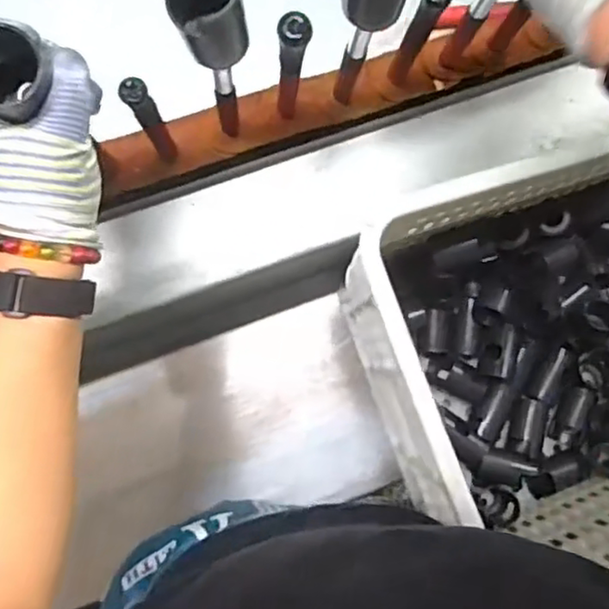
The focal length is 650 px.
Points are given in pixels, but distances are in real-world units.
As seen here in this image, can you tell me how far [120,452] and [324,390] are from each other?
245 mm

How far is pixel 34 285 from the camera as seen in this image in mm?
394

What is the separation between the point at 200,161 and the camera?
581 millimetres

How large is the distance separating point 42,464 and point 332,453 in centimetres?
45.8

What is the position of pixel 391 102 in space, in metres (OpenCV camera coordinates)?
(0.080, -0.181, 0.580)

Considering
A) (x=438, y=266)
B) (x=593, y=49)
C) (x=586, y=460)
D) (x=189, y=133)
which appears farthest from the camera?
(x=586, y=460)

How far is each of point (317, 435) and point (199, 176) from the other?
0.359 meters

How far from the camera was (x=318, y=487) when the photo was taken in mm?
786

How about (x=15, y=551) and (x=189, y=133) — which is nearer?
(x=15, y=551)

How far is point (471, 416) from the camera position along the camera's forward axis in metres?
0.739

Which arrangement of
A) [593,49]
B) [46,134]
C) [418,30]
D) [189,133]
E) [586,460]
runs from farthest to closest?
[586,460], [189,133], [418,30], [46,134], [593,49]

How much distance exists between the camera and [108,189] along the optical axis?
22.29 inches

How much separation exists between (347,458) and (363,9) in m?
0.541

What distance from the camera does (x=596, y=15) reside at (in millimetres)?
329

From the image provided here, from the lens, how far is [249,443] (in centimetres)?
78.4

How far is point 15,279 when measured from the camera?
38.8 centimetres

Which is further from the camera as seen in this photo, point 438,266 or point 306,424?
point 306,424

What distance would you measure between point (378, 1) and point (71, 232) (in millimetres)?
232

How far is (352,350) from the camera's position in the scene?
781 millimetres

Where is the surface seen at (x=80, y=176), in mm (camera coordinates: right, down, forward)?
(-129, -74, 385)

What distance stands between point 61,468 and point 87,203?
0.159 metres

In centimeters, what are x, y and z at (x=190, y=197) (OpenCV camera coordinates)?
(-10.3, -9.7, 60.3)

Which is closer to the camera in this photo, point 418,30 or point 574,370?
point 418,30
